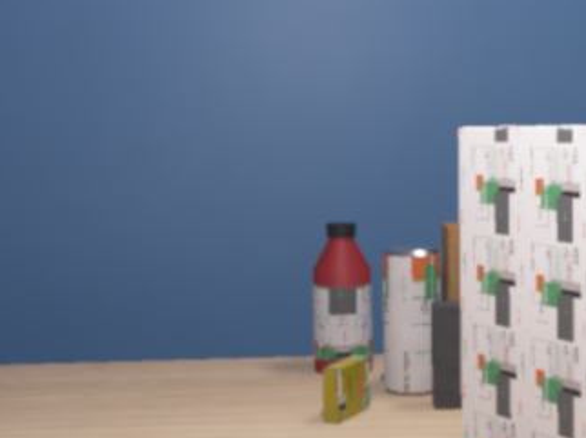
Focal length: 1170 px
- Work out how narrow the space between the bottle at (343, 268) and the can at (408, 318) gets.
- roughly 6 cm
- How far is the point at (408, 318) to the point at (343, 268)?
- roughly 12 cm
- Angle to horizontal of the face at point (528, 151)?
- roughly 90°
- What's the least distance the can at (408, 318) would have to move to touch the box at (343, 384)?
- roughly 5 cm
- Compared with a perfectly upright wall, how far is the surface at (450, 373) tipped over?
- roughly 0°
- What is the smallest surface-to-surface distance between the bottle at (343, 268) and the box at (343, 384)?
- roughly 12 cm
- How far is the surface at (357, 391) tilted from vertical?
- roughly 0°
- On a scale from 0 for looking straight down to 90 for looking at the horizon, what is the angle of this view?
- roughly 85°
